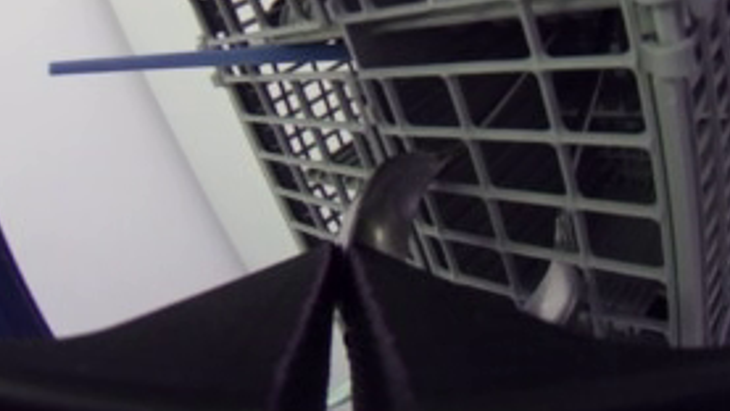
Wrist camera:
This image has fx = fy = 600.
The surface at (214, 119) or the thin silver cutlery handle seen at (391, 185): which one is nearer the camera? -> The thin silver cutlery handle seen at (391, 185).
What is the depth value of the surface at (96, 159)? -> 61.5 centimeters.
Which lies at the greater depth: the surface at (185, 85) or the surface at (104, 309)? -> The surface at (104, 309).
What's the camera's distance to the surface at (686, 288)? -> 10.7 centimeters.
